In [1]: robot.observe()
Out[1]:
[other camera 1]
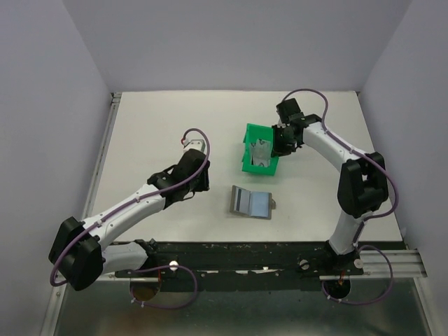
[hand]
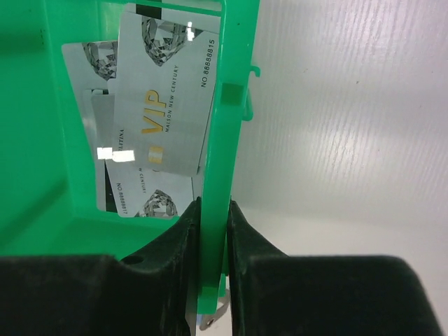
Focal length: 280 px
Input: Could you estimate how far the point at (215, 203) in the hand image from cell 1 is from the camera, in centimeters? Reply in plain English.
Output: As far as I can tell, the point at (215, 203) in the hand image from cell 1 is 10.5 centimeters from the camera.
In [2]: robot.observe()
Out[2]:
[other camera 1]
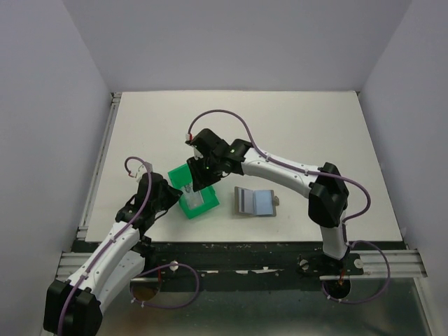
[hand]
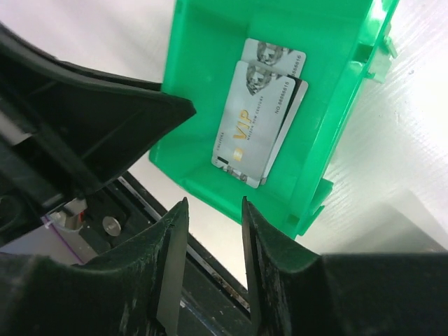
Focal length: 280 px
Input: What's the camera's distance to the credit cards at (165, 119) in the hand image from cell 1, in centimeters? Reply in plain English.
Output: The range from the camera to the credit cards at (165, 119) in the hand image from cell 1 is 16.4 centimeters.
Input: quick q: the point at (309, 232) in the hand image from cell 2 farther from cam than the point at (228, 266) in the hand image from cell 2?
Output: No.
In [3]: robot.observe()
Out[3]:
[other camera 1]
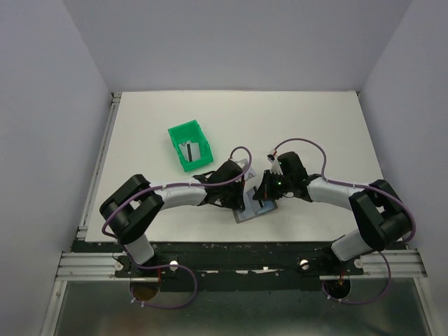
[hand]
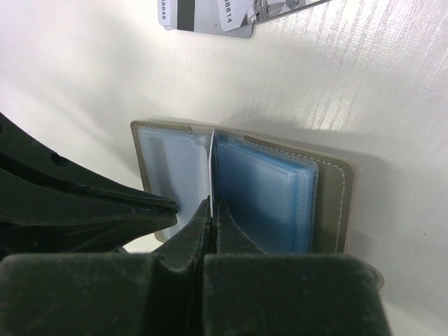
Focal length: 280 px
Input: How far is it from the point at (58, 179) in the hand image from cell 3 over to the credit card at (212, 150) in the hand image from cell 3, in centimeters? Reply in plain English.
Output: The vector from the point at (58, 179) in the hand image from cell 3 to the credit card at (212, 150) in the hand image from cell 3 has a length of 7.8 centimeters.
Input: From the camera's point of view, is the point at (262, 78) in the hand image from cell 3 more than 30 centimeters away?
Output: No.
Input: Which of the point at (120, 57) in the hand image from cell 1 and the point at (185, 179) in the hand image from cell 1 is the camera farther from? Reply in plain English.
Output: Measured from the camera, the farther of the point at (120, 57) in the hand image from cell 1 and the point at (185, 179) in the hand image from cell 1 is the point at (185, 179) in the hand image from cell 1.
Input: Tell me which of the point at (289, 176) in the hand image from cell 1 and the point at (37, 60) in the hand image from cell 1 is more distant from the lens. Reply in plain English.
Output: Between the point at (37, 60) in the hand image from cell 1 and the point at (289, 176) in the hand image from cell 1, the one that lies farther from the camera is the point at (289, 176) in the hand image from cell 1.
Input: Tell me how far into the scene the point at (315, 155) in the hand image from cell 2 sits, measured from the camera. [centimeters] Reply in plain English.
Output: The distance between the lens and the point at (315, 155) in the hand image from cell 2 is 15.2 centimeters.
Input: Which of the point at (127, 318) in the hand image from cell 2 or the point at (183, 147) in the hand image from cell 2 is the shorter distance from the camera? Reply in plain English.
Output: The point at (127, 318) in the hand image from cell 2 and the point at (183, 147) in the hand image from cell 2 differ in depth, and the closer of them is the point at (127, 318) in the hand image from cell 2.
